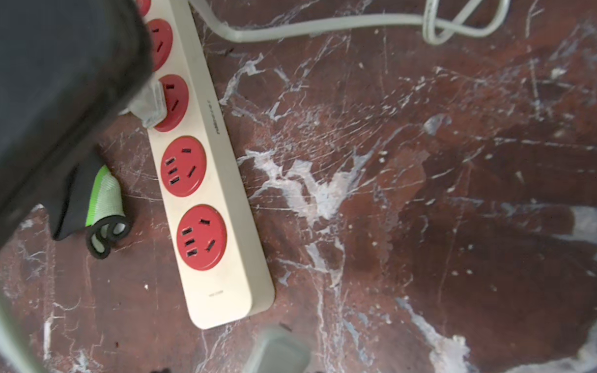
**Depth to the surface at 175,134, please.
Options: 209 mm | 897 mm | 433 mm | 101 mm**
209 mm

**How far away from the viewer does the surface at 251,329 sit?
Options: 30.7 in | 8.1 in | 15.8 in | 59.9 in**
8.1 in

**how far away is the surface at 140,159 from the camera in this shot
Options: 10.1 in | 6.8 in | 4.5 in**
10.1 in

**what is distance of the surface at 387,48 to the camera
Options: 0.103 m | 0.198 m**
0.198 m

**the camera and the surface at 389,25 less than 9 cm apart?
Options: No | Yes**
No

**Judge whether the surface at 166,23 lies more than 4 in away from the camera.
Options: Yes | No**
Yes

